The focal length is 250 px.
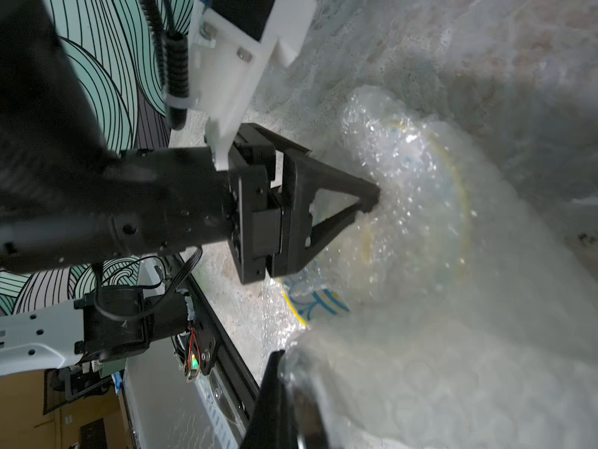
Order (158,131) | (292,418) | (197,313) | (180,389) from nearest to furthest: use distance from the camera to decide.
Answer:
(292,418) → (197,313) → (180,389) → (158,131)

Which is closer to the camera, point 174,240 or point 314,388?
point 314,388

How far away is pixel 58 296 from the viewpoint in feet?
1.789

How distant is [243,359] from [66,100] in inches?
11.75

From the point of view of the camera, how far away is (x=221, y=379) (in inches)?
13.29

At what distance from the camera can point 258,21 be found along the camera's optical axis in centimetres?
11.4

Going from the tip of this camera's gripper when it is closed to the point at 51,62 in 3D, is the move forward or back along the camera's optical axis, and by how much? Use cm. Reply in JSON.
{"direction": "back", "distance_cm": 2.2}

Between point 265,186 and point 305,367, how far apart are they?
7.4cm

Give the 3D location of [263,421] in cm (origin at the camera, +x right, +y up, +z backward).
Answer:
(-0.9, -4.7, -6.4)

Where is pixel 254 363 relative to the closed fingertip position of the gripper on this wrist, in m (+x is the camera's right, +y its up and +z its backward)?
(-0.048, -0.101, -0.198)

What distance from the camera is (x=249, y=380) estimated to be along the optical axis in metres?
0.296

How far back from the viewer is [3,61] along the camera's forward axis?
0.062 m

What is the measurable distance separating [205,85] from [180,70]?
0.017 metres

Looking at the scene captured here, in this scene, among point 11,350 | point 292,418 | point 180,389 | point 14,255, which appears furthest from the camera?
point 180,389

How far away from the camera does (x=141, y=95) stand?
1.606 ft

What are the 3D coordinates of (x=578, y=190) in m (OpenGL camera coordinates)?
(0.136, 0.016, -0.131)

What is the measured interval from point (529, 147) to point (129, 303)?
1.405 ft

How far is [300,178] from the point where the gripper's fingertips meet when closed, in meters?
0.077

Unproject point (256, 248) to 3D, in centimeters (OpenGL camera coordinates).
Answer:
(-2.3, -1.2, -13.4)

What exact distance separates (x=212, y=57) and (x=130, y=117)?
49.9 centimetres

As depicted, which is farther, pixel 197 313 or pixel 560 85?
pixel 197 313

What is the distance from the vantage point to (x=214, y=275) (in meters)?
0.363

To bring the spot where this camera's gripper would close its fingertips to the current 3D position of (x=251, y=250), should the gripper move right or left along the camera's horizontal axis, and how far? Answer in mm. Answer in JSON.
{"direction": "left", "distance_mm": 21}

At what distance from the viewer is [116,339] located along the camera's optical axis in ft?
0.992

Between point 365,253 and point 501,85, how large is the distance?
11.8cm

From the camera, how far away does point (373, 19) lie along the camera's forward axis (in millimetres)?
202

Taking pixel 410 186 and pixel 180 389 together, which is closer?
pixel 410 186
